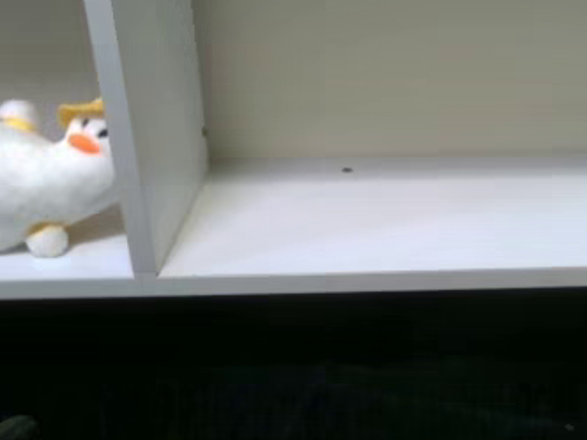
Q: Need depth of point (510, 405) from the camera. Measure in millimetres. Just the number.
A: 324
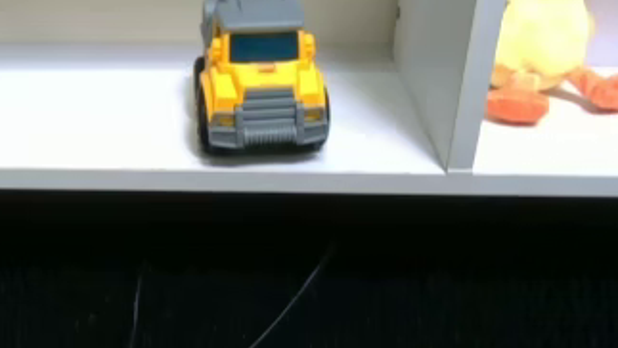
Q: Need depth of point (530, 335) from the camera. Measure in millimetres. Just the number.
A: 335
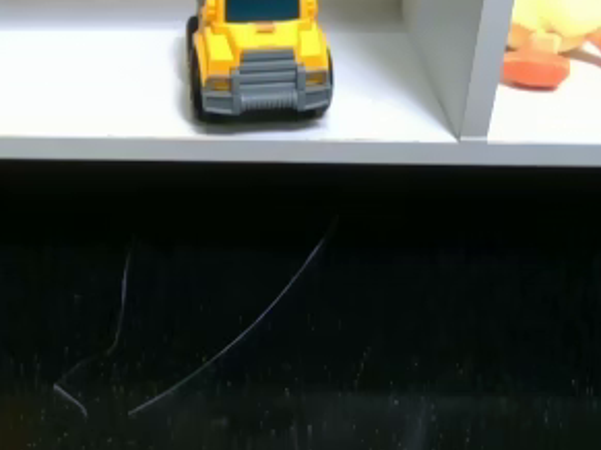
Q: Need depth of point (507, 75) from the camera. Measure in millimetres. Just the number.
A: 346
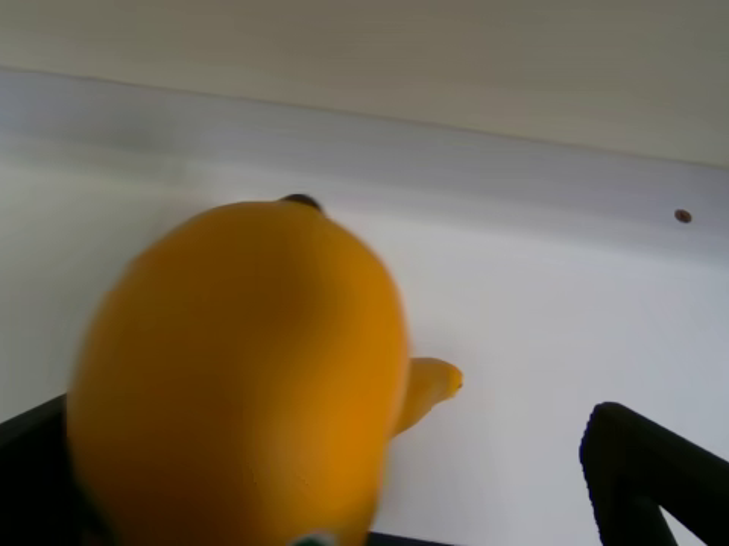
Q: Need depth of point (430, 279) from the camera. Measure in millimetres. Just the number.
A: 223
